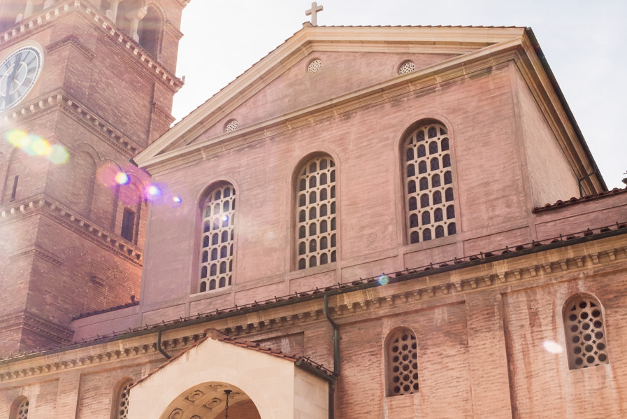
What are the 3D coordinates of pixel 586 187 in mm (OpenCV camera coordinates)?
(8828, -700, 27182)

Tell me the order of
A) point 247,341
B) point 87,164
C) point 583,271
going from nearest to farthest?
point 583,271 < point 247,341 < point 87,164

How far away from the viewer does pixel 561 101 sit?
2342 cm

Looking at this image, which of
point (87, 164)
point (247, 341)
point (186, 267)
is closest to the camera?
point (247, 341)

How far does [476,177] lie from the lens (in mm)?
20341

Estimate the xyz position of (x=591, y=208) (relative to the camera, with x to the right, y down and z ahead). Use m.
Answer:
(6.23, -0.02, 18.85)

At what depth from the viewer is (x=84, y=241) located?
29098 mm

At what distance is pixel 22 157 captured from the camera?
29835 mm

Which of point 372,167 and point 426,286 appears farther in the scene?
point 372,167

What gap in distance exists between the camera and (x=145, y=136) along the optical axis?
3334 cm

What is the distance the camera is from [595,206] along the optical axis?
18.9m

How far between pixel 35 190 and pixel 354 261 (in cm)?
1304

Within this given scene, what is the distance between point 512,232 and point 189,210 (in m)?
10.0

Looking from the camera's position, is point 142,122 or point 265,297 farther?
point 142,122

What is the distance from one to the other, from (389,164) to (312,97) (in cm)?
376

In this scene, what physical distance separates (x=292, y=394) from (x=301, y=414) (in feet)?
1.58

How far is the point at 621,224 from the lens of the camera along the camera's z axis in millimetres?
16989

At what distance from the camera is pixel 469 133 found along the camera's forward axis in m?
21.0

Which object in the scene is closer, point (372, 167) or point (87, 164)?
point (372, 167)

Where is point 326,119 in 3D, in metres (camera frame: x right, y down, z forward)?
(0.36, -2.47, 23.43)

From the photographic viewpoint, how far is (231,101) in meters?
25.7

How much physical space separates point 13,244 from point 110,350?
8156mm

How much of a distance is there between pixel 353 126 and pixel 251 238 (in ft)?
13.5
